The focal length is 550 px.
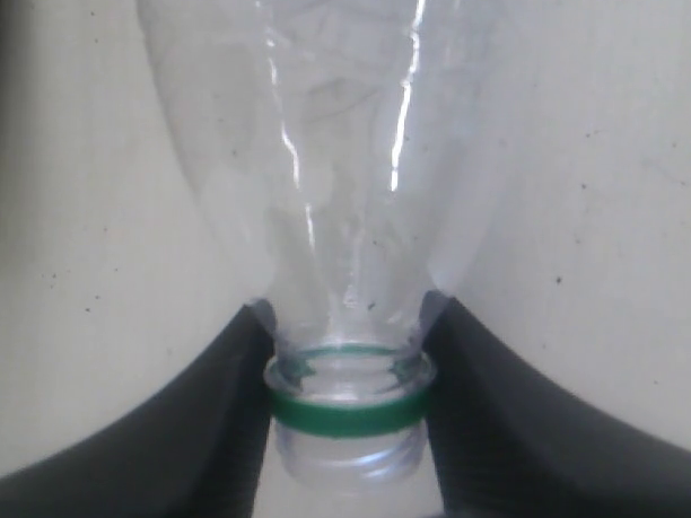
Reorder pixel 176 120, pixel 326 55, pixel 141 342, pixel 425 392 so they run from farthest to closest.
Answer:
pixel 141 342 > pixel 176 120 > pixel 326 55 > pixel 425 392

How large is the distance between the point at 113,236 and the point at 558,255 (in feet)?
0.441

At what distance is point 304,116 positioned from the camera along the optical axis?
145 mm

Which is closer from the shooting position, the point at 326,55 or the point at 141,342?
the point at 326,55

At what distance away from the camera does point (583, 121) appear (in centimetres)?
12.1

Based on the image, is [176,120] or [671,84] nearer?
[671,84]

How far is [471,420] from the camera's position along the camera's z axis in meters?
0.090

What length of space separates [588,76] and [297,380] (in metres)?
0.088

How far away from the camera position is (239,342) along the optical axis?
0.102m

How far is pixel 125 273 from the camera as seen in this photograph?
0.181 m

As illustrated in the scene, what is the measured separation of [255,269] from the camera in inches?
6.25

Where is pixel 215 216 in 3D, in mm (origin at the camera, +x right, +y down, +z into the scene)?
(-38, -13, 161)

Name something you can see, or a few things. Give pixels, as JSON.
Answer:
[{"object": "clear bottle", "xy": [322, 161]}]

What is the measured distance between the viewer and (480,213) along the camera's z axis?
132mm

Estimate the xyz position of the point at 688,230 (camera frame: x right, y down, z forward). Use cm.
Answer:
(7.1, -0.6, 11.6)

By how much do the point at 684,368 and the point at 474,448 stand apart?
2.43 inches

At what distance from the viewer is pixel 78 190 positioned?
18.3cm

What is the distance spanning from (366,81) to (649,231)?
7.3 cm
